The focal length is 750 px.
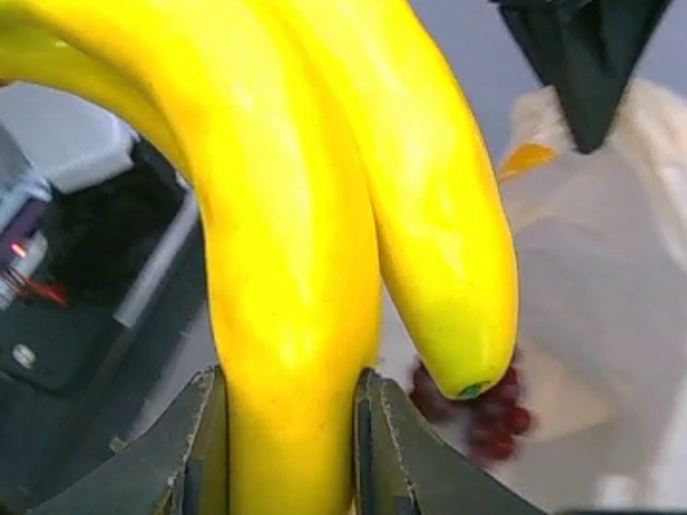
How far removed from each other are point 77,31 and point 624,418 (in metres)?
0.550

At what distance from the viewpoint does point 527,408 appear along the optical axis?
1.889 ft

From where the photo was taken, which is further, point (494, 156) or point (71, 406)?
point (494, 156)

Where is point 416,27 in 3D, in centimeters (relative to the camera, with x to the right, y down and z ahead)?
(1.6, -5.1, 17.0)

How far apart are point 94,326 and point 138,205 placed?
114 millimetres

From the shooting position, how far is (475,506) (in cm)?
8.2

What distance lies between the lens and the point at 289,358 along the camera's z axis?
0.131m

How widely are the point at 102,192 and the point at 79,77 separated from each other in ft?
0.880

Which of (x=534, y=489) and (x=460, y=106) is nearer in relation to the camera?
(x=460, y=106)

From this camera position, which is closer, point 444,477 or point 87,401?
point 444,477

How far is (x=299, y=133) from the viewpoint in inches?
5.51

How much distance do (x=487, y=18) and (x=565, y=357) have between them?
0.954 ft

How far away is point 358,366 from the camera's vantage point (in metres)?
0.139

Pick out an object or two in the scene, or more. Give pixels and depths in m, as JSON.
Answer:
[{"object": "bananas", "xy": [278, 136], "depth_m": 0.139}]

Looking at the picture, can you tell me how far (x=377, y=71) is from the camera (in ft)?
0.533

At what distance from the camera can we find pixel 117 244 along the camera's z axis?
0.466m

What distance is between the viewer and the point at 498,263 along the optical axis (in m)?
0.162

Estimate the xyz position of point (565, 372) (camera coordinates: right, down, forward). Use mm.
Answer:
(175, 91, 595)
